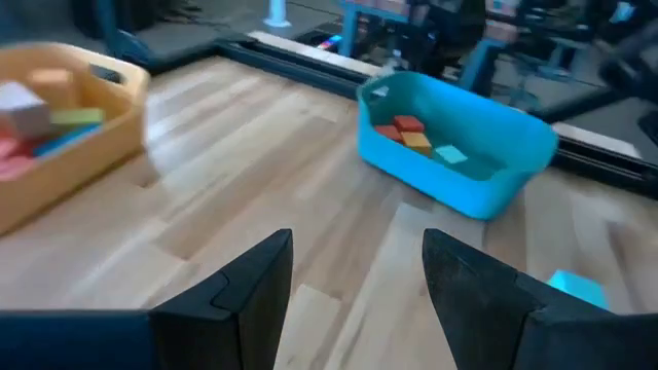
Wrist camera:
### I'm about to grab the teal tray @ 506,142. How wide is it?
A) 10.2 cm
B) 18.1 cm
B) 18.1 cm

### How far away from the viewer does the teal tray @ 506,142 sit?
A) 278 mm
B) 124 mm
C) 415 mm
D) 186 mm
C) 415 mm

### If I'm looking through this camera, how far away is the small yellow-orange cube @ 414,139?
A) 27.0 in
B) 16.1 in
B) 16.1 in

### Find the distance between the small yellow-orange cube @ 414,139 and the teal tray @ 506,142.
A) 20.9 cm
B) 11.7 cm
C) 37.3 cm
B) 11.7 cm

